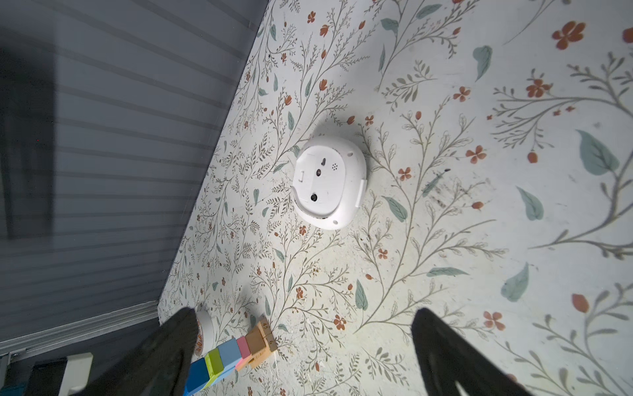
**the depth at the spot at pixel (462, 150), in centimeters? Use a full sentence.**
The z-distance from the camera to the spot at pixel (462, 150) is 20.5 centimeters.

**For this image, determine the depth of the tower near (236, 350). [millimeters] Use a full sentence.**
Along the camera's viewing axis, the tower near (236, 350) is 342 millimeters out.

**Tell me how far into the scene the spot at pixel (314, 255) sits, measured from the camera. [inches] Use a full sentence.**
The spot at pixel (314, 255) is at a depth of 12.8 inches.

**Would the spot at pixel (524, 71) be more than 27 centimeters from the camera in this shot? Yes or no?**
no

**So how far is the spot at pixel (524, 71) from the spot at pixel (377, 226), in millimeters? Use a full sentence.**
A straight line from the spot at pixel (524, 71) to the spot at pixel (377, 226) would be 177 millimeters long.

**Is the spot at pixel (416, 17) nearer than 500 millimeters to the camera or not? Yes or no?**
yes

